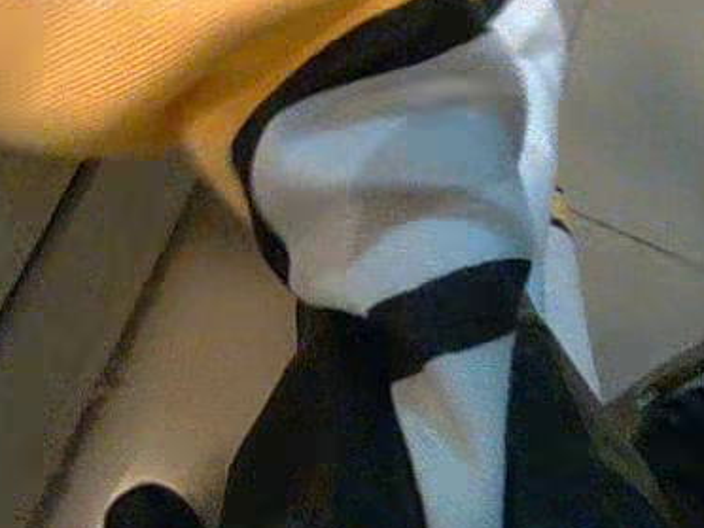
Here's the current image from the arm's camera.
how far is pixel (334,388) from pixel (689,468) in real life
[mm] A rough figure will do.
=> 302 mm
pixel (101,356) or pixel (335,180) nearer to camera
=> pixel (335,180)
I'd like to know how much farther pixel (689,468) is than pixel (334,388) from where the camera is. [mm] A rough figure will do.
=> 257 mm
